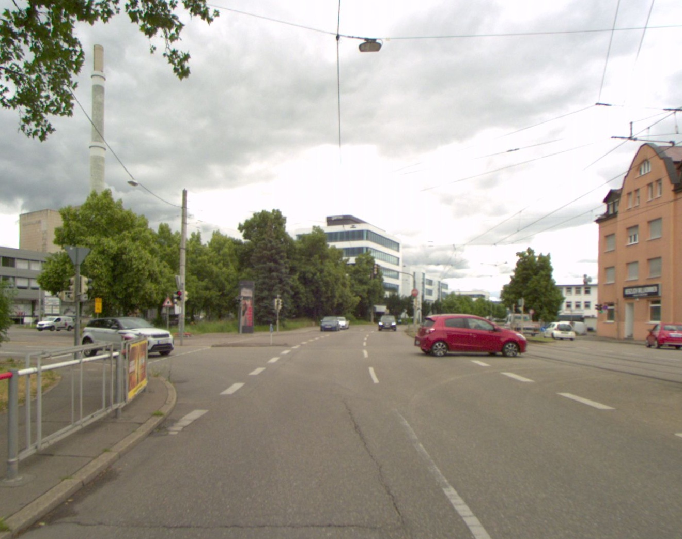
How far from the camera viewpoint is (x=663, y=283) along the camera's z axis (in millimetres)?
39543

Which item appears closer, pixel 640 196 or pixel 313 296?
pixel 640 196

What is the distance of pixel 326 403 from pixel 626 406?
5.28 metres

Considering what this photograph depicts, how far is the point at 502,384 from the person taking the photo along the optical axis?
1103 centimetres

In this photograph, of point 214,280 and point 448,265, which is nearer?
point 448,265

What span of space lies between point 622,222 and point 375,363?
3954cm

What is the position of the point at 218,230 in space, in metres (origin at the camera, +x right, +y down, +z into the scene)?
(-20.75, -6.34, 77.83)

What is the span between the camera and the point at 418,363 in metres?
15.5

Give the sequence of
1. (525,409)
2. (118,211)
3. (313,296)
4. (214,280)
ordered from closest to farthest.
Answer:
(525,409) < (118,211) < (313,296) < (214,280)

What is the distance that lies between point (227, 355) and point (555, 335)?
29.8m

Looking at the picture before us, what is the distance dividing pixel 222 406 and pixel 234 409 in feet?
1.26

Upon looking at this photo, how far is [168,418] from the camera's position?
23.6 ft

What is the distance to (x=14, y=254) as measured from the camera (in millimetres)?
74191

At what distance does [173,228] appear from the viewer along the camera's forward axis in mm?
61468

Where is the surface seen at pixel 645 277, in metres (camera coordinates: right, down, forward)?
(25.47, 0.90, 41.95)

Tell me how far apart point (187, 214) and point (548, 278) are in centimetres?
5672

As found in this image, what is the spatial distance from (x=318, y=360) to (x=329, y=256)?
159 ft

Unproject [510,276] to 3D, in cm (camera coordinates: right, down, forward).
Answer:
(2690, 148, 7833)

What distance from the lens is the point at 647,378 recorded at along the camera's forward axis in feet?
41.1

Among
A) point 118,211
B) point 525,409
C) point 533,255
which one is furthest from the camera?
point 533,255

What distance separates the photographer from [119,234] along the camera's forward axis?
45047 millimetres

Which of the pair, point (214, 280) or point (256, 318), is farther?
point (214, 280)

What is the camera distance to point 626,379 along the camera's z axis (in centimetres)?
1228
